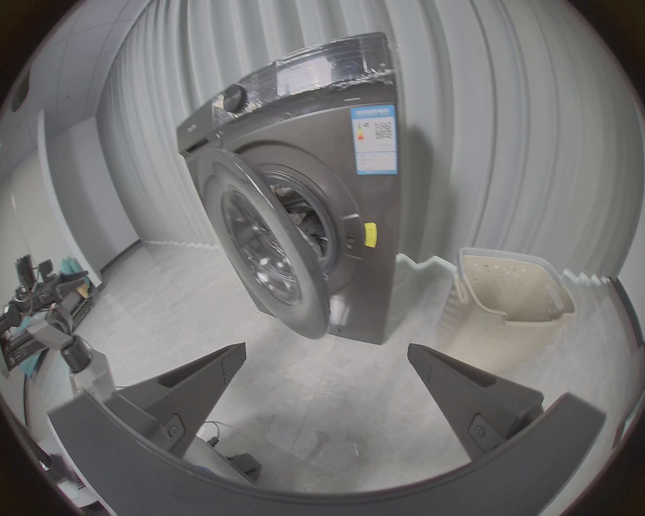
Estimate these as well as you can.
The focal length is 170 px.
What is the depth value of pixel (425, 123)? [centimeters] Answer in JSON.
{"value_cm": 53.7}

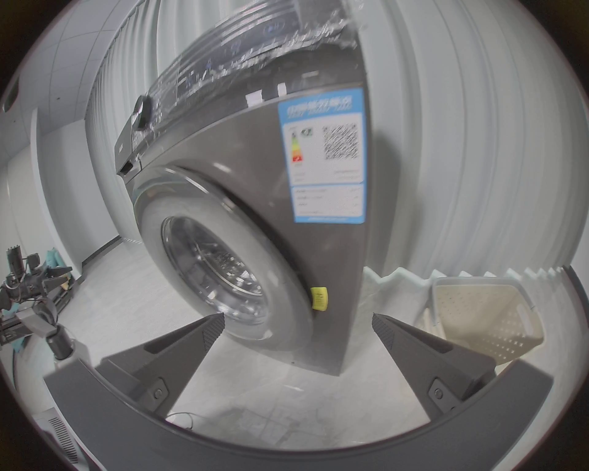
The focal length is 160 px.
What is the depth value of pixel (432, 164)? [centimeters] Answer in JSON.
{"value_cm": 48.6}

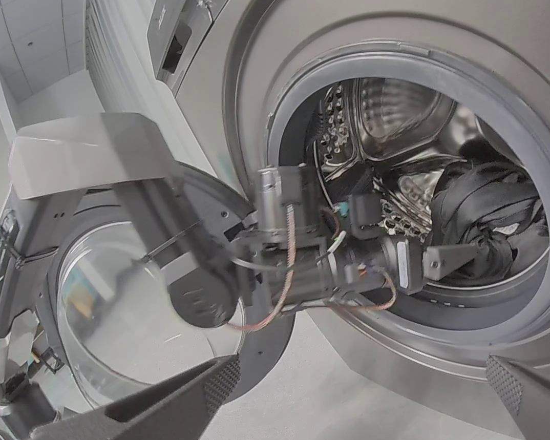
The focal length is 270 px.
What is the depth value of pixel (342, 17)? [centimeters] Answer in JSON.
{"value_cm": 14.6}

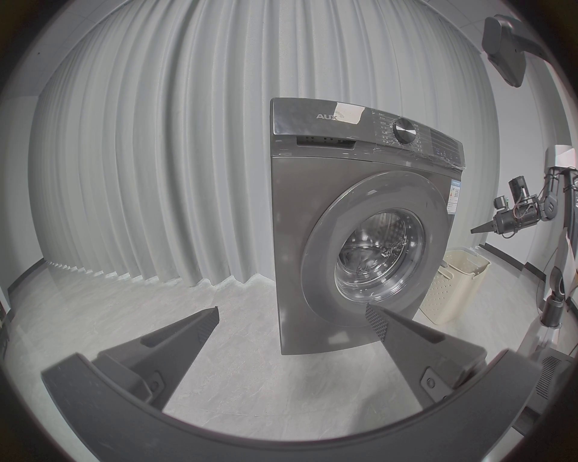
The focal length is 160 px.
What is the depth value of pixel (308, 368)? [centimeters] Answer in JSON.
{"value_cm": 49.1}

